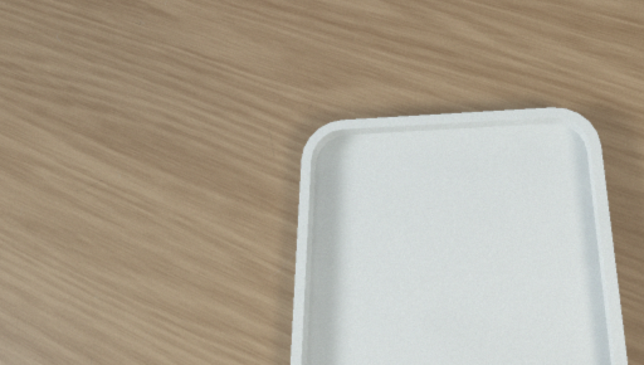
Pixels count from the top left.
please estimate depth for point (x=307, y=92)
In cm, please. Point (x=307, y=92) sits about 30.5 cm away.
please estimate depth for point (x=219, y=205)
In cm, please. Point (x=219, y=205) sits about 30.0 cm away.
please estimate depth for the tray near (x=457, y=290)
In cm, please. The tray near (x=457, y=290) sits about 25.5 cm away.
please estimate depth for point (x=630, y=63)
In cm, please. Point (x=630, y=63) sits about 26.4 cm away.
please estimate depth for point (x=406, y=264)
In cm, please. Point (x=406, y=264) sits about 26.4 cm away.
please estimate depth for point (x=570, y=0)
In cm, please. Point (x=570, y=0) sits about 28.1 cm away.
